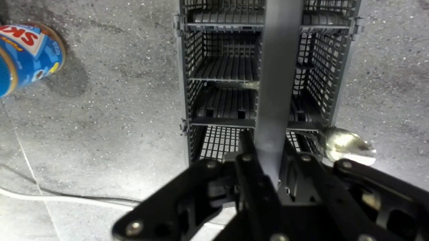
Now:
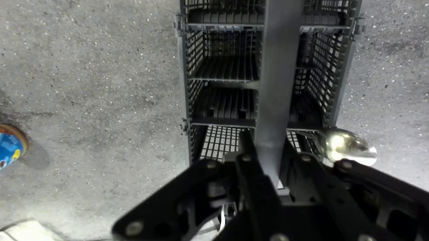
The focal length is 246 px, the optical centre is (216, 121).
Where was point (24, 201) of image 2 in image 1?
[21, 134]
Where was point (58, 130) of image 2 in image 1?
[118, 55]
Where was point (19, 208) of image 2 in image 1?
[9, 141]
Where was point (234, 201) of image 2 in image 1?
on the gripper
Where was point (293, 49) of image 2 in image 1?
moved
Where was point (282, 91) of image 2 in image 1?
moved
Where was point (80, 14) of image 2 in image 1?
out of view
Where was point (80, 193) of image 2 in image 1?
[107, 139]
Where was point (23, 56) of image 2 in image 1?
out of view
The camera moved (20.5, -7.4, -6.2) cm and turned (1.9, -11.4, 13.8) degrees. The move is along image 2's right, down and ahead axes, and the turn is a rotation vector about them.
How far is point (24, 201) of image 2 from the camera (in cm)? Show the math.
Match in image 1: (21, 134)
Lens distortion: small
Corrected for the turn = (21, 134) rotated by (-1.9, 11.4, -13.8) degrees = (98, 176)
Shift in x = 98 - 24 = 74 px
Pixels from centre = 98 - 216 = -118 px
Depth = (focal length * move right - pixels from centre * move ahead) / shift = (246 * 20.5 - (-118) * (-6.2)) / 74 = (5043 - 731.6) / 74 = 4311.4 / 74 = 58.3 cm
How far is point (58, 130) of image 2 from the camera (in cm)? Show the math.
Match in image 1: (118, 55)
Lens distortion: small
Corrected for the turn = (118, 55) rotated by (-1.9, 11.4, -13.8) degrees = (160, 85)
Shift in x = 160 - 58 = 102 px
Pixels from centre = 160 - 216 = -56 px
Depth = (focal length * move right - pixels from centre * move ahead) / shift = (246 * 20.5 - (-56) * (-6.2)) / 102 = (5043 - 347.2) / 102 = 4695.8 / 102 = 46.0 cm
